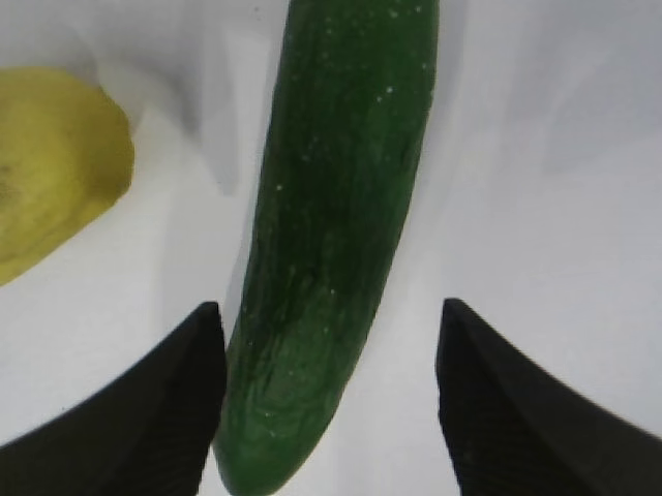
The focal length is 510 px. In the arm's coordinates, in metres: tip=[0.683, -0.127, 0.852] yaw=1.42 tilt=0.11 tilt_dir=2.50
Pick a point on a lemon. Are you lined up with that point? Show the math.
Lemon: at (52, 166)
Going straight down, the gripper lands at: (324, 305)
Gap right in the image ≈ -0.064 m
Gap up in the image ≈ 0.038 m
Image right, in the arm's axes = (cos(yaw), sin(yaw)) = (cos(1.42), sin(1.42)) = (0.150, 0.989)
Image up, in the arm's axes = (-sin(yaw), cos(yaw)) = (-0.989, 0.150)
Move = gap right · image right + gap up · image up = -0.064 · (0.150, 0.989) + 0.038 · (-0.989, 0.150) = (-0.047, -0.058) m
Goal = tip + move = (0.683, -0.127) + (-0.047, -0.058) = (0.636, -0.185) m
Length of the move = √((-0.047)² + (-0.058)²) = 0.075 m
Lined up (within 0.02 m)? 0.075 ≥ 0.02, so no
